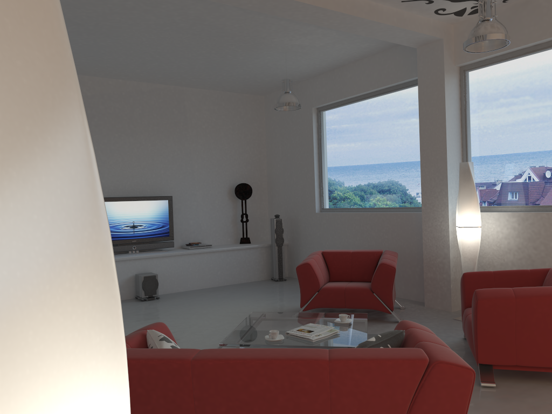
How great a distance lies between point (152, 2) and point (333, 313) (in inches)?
144

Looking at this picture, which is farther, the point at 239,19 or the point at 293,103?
the point at 293,103

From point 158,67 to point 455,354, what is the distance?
6334 millimetres

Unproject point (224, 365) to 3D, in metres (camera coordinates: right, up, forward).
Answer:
(-0.22, -0.68, 2.05)

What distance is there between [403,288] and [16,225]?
6.64 meters

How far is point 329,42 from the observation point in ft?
20.8

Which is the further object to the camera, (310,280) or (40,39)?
(310,280)

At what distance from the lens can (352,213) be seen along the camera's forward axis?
7460mm

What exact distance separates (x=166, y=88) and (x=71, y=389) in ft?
27.3

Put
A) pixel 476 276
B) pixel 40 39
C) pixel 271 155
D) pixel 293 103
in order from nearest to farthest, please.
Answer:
pixel 40 39 < pixel 476 276 < pixel 293 103 < pixel 271 155

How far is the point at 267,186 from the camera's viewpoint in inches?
372

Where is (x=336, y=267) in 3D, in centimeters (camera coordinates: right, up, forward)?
(77, -77, 615)

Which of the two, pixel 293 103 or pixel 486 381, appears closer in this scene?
pixel 486 381

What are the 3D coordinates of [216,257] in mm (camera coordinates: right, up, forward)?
(-1005, -868, 8142)

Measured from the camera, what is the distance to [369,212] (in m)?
7.15

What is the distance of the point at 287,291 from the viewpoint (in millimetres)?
7495

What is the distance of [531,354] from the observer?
350 cm

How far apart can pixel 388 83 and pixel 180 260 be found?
4217 mm

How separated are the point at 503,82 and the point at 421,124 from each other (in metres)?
1.04

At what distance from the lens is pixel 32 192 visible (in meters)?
0.45

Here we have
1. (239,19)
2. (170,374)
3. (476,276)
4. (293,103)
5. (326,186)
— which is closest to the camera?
(170,374)

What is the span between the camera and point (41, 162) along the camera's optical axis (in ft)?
1.53

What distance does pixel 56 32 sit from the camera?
1.65ft
